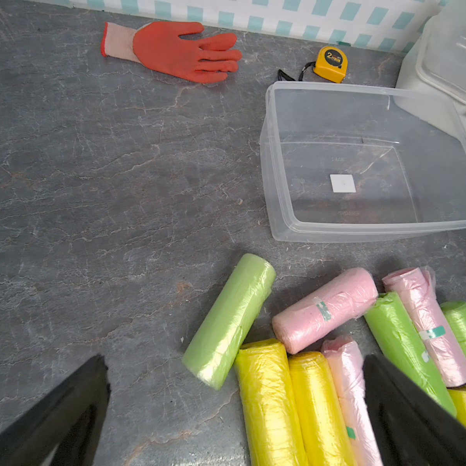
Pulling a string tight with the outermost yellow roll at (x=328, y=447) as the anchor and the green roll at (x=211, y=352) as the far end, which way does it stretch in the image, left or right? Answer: left
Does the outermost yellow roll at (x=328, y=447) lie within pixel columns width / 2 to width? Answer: yes
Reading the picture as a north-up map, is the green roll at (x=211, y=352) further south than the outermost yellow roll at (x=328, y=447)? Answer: no
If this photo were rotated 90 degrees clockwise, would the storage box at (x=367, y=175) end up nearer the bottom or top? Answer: bottom
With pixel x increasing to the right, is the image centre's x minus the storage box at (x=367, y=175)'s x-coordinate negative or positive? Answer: negative
